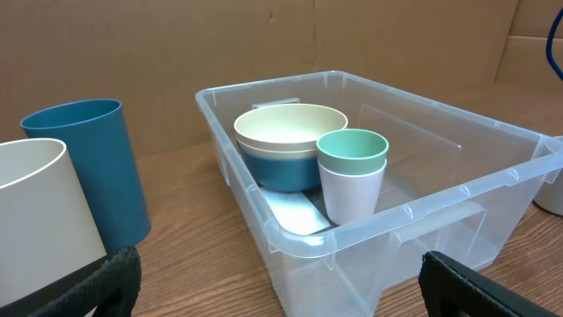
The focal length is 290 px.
Relative to the fingertips, the closer of the dark blue bowl located at (284, 175) and the white cup located at (350, 190) is the white cup.
Counting only the direction the gripper points, the green cup located at (353, 148) is ahead of the jaw tips by 242 mm.
To line up with the green cup located at (353, 148), the gripper must shift right.
